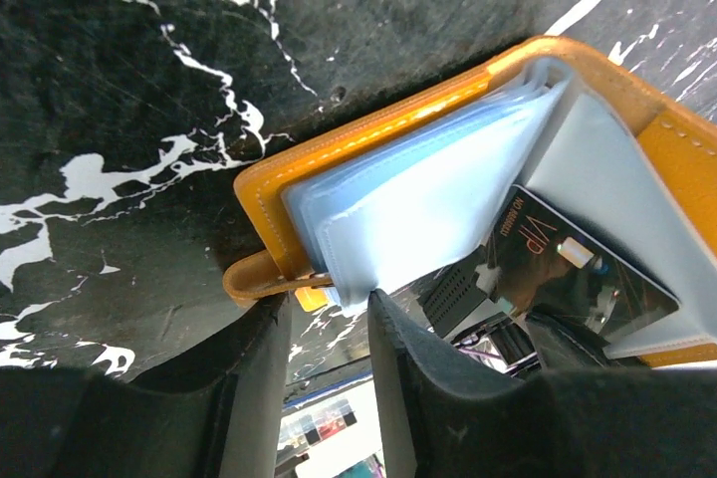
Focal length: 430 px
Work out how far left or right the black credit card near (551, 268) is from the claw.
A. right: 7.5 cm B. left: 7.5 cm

A.

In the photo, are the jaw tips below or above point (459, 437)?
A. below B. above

B.

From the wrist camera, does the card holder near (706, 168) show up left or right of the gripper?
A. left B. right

B.

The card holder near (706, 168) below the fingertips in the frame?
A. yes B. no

B.

